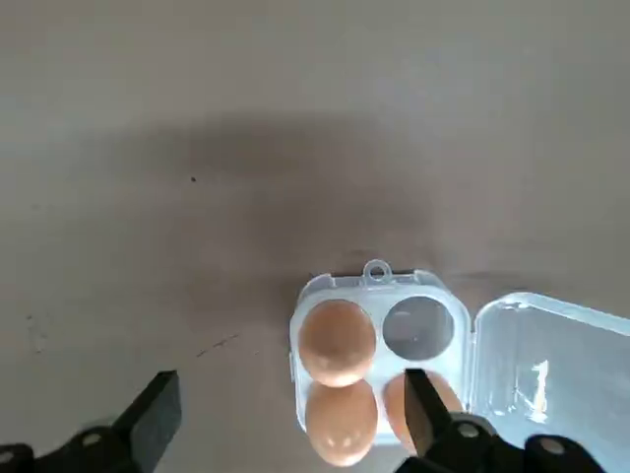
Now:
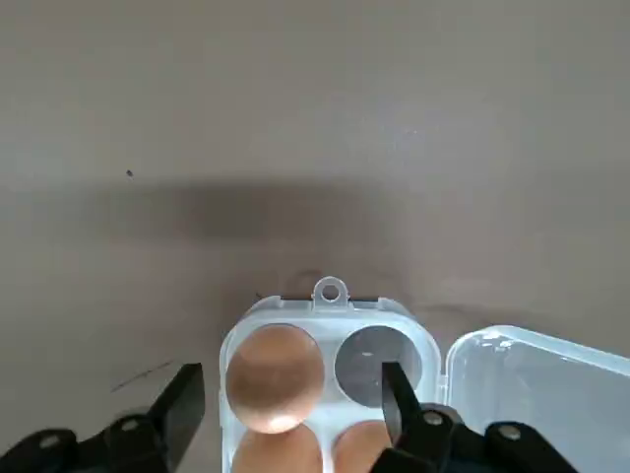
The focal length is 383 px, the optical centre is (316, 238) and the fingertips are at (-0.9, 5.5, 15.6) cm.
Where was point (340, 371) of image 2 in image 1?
[386, 333]
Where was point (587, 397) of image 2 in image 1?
[591, 348]
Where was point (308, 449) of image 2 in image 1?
[366, 397]
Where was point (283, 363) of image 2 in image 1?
[341, 332]
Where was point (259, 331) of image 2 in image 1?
[319, 307]
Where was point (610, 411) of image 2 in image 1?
[609, 358]
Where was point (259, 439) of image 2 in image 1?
[327, 391]
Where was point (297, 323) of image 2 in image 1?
[350, 298]
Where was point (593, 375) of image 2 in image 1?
[598, 335]
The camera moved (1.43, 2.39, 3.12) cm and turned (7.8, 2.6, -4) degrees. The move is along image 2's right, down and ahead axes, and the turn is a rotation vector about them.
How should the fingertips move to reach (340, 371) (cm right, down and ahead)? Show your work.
In image 1: (386, 333)
Lens distortion: small
Without the rotation = (386, 333) rotated by (-7.8, -2.6, 4) degrees = (362, 394)
Shift in y = 394 - 371 = 23 px
Pixels from centre = 394 - 238 = 156 px
Depth = (focal length * move down - pixels from centre * move ahead) / shift = (383 * 2.39 - 156 * 3.12) / 23 = (915.37 - 486.72) / 23 = 428.65 / 23 = 18.6 cm
Right of the camera = (x - centre x) * depth / focal length = (340 - 316) * 18.6 / 383 = 1.2 cm
Down from the camera = (y - centre y) * depth / focal length = (371 - 238) * 18.6 / 383 = 6.5 cm
Offset = (right, down, depth) - fingertips = (1.2, 6.5, 18.6) - (-0.9, 5.5, 15.6) = (2.1, 1.0, 3.0) cm
Between the fingers? no
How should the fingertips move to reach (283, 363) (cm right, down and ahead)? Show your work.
In image 1: (341, 332)
Lens distortion: small
Without the rotation = (341, 332) rotated by (-7.8, -2.6, 4) degrees = (316, 390)
Shift in x = 316 - 283 = 33 px
Pixels from centre = 316 - 316 = 0 px
Depth = (focal length * move right - pixels from centre * move ahead) / shift = (383 * 1.43 - 0 * 3.12) / 33 = (547.69 - 0) / 33 = 547.69 / 33 = 16.6 cm
Right of the camera = (x - centre x) * depth / focal length = (283 - 316) * 16.6 / 383 = -1.4 cm
Down from the camera = (y - centre y) * depth / focal length = (363 - 238) * 16.6 / 383 = 5.4 cm
Offset = (right, down, depth) - fingertips = (-1.4, 5.4, 16.6) - (-0.9, 5.5, 15.6) = (-0.5, -0.1, 1.0) cm
Between the fingers? maybe
